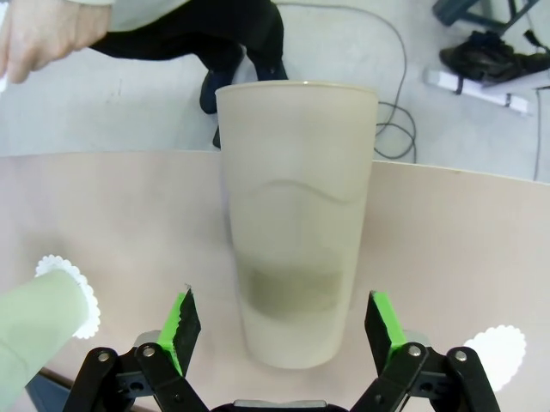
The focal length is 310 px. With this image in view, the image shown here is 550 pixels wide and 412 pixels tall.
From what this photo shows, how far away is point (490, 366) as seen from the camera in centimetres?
22.7

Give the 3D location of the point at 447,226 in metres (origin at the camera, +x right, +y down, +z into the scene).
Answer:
(0.126, 0.009, 0.207)

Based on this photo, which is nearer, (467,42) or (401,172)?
(401,172)

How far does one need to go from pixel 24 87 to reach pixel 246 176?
72.02 inches

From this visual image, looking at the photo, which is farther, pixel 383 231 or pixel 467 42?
pixel 467 42

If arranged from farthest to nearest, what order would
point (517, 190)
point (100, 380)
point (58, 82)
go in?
point (58, 82), point (517, 190), point (100, 380)

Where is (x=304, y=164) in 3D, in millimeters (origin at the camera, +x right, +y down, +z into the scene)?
(12, -21, 131)

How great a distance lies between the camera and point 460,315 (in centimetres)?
22.0

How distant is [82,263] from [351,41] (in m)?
1.071

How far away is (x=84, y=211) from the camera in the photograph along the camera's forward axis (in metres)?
0.242

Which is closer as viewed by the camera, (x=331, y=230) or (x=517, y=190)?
(x=331, y=230)

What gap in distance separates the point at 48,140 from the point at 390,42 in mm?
1576

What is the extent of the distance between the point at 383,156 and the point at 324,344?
38.04 inches

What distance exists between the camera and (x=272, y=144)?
130 millimetres

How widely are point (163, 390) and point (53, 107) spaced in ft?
5.332

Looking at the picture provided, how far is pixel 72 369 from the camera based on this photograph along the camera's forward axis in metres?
0.296

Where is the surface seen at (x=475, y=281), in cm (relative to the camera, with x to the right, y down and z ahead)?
(16.1, 5.5, 21.2)

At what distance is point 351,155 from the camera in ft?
0.443

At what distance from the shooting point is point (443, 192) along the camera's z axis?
20.2 cm

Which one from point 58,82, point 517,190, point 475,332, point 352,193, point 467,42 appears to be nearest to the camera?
point 352,193

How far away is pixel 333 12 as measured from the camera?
951 mm

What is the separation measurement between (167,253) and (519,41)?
4.767ft

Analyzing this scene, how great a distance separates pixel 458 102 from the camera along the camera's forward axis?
959 mm
